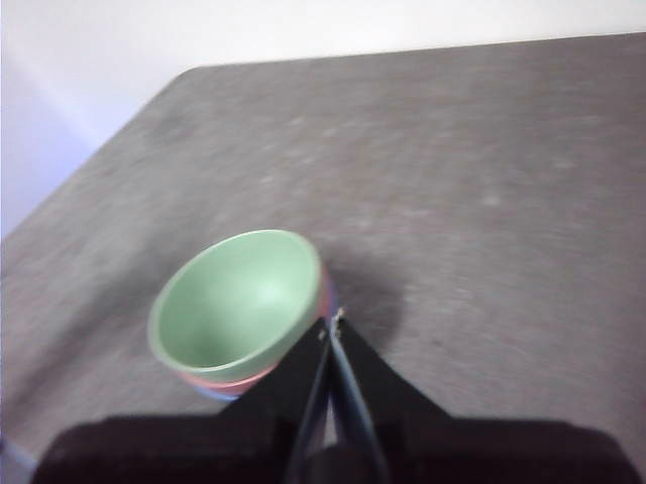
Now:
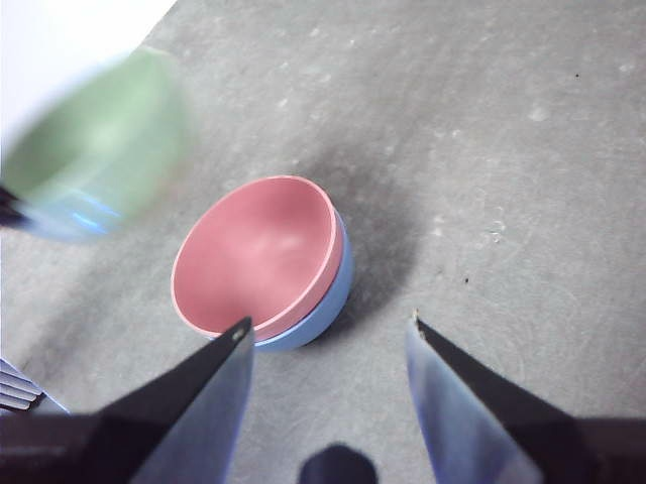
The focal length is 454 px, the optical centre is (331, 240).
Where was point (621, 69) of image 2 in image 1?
[560, 166]
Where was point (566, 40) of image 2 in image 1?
[514, 141]
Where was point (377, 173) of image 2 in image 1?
[354, 244]
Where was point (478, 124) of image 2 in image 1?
[443, 206]
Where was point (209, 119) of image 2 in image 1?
[195, 191]
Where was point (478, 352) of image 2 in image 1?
[450, 408]
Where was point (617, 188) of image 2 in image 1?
[561, 264]
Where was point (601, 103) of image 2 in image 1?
[544, 193]
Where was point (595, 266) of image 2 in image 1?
[547, 330]
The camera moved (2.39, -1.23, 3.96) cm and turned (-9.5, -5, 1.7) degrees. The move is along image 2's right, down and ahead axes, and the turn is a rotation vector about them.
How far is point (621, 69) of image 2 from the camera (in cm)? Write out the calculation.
Same point in image 1: (560, 166)
Lens distortion: small
Without the rotation = (560, 166) rotated by (9.5, 5, -1.7) degrees = (620, 72)
Parallax in y = 72 - 69 = 3 px, too small to triangulate
Depth by eye ≈ 42.3 cm
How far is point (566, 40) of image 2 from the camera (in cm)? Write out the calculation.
Same point in image 1: (514, 141)
Lens distortion: small
Without the rotation = (514, 141) rotated by (9.5, 5, -1.7) degrees = (569, 46)
Parallax in y = 46 - 40 = 6 px, too small to triangulate
Depth by eye ≈ 46.7 cm
